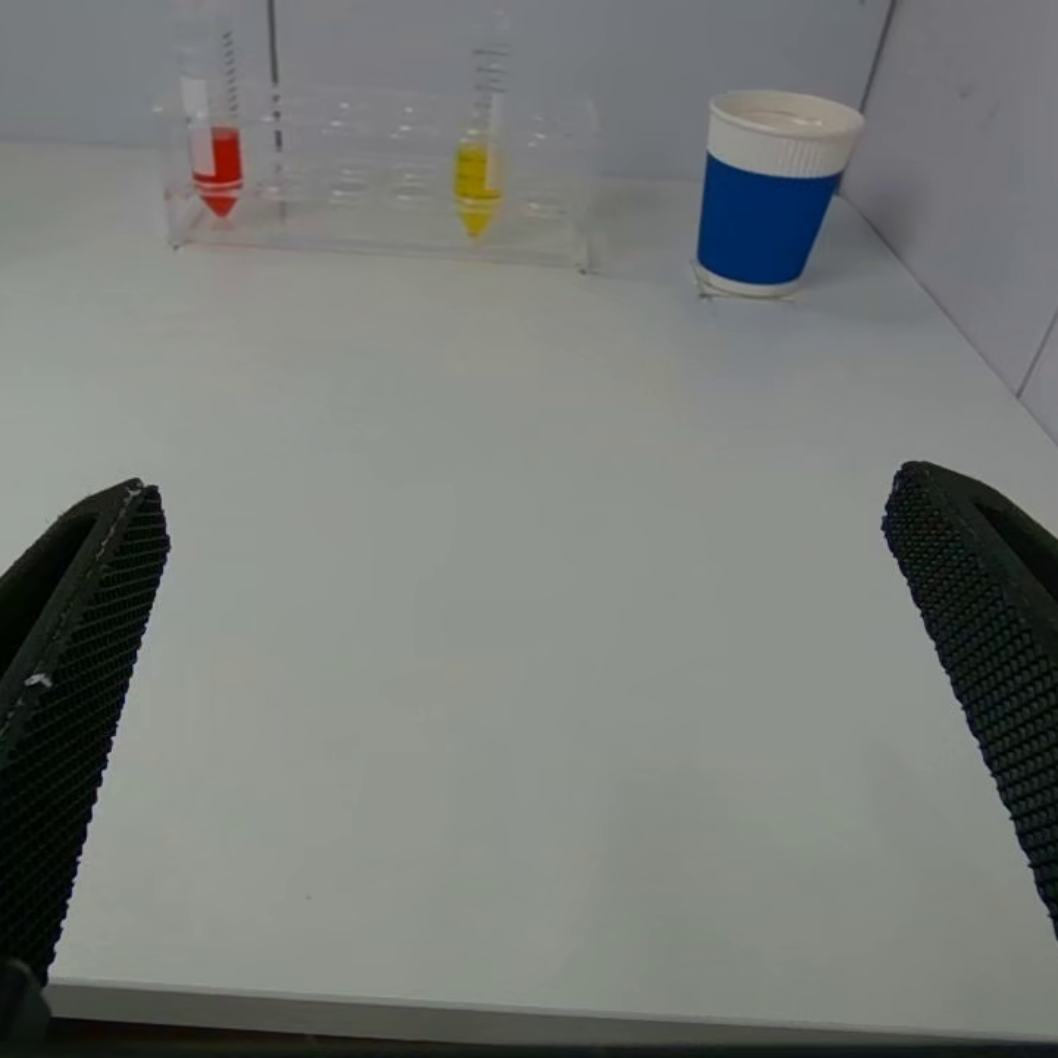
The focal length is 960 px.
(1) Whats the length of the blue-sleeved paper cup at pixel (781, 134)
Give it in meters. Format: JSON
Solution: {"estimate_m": 0.109}
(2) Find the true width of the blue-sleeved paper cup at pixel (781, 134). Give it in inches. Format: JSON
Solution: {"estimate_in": 2.5}
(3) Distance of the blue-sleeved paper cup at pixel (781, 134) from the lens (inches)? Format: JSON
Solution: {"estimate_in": 18.0}
